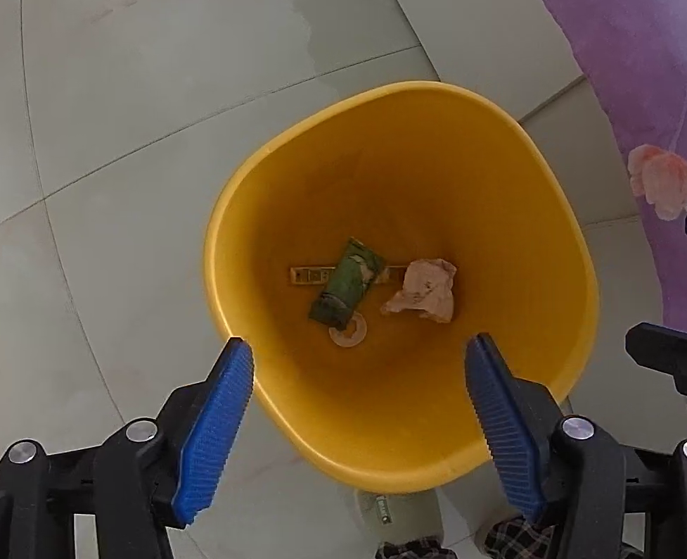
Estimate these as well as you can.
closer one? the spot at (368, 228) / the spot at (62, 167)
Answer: The spot at (368, 228)
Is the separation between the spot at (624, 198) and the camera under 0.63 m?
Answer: Yes
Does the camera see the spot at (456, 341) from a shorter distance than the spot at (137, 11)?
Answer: Yes
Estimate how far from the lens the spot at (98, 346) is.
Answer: Approx. 0.567 m
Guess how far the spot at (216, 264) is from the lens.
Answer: Approx. 0.221 m
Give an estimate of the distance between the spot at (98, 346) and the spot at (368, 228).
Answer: Approx. 0.440 m
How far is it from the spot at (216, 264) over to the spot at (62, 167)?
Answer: Approx. 0.528 m
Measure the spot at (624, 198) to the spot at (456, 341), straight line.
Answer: Approx. 0.224 m
